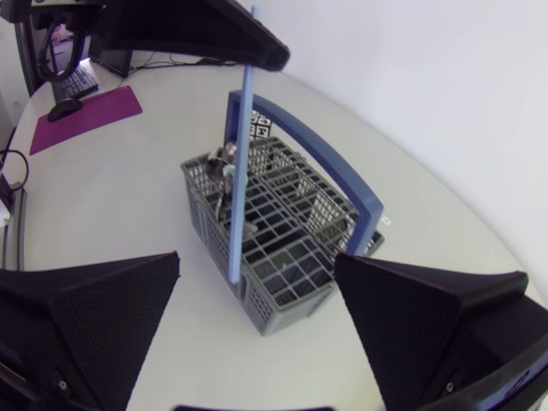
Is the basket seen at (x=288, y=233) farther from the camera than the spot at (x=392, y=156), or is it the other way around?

spot at (x=392, y=156)

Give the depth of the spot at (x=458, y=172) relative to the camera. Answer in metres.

0.535

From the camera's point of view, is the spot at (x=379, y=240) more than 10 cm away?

Yes

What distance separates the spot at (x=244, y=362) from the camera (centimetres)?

26.8

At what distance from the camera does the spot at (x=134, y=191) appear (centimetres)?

42.0

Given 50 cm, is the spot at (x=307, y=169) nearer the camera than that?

Yes

